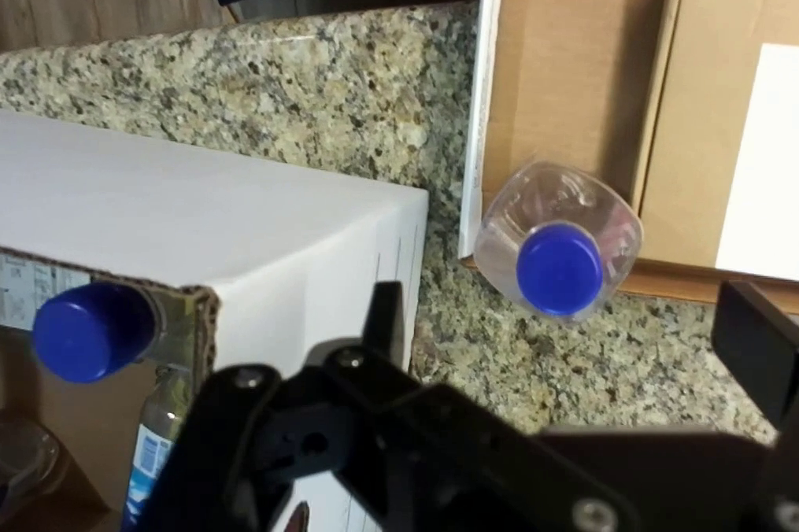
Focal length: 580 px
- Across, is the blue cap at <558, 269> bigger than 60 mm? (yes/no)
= no
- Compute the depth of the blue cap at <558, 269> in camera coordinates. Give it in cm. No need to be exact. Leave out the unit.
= 20
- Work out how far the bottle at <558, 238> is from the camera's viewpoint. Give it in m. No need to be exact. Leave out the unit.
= 0.20
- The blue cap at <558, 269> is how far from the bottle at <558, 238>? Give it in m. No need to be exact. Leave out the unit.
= 0.01
